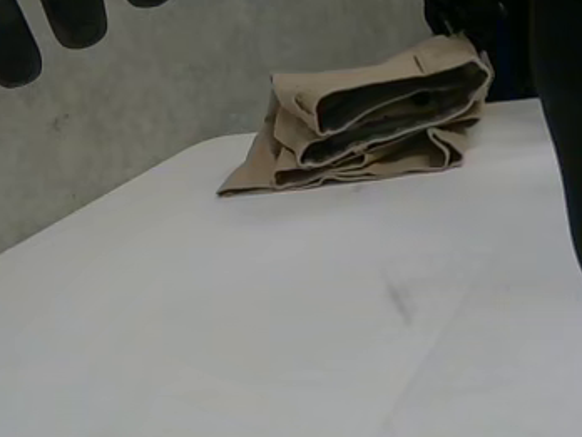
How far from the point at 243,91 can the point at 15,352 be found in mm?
690

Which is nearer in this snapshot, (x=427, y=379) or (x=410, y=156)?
(x=427, y=379)

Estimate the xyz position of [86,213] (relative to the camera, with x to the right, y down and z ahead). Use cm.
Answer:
(-24.6, -0.6, 78.1)

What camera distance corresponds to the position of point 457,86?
59.0cm

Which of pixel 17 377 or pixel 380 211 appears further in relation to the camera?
pixel 380 211

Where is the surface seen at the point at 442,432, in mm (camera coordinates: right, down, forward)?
(66, 93, 286)

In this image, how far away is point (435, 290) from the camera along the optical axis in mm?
397

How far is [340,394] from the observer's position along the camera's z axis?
32.9 cm

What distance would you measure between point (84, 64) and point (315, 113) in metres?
0.383

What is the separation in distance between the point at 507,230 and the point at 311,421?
0.691ft

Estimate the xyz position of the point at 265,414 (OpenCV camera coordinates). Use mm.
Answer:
(-13, 98, 328)

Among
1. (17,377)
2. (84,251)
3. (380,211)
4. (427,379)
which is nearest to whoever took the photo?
(427,379)

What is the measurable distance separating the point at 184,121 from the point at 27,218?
0.296 m

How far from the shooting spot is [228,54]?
3.422 feet

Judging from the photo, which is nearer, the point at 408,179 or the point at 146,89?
the point at 408,179

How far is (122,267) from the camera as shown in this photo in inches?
22.59

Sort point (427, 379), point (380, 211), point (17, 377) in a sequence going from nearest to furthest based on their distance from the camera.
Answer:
point (427, 379) → point (17, 377) → point (380, 211)

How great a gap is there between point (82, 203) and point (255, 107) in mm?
383

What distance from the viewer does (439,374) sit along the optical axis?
0.323 meters

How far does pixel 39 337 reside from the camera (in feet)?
1.578

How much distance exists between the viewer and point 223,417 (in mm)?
334

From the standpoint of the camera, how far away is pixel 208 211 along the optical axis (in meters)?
0.651

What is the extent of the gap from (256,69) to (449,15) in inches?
19.45
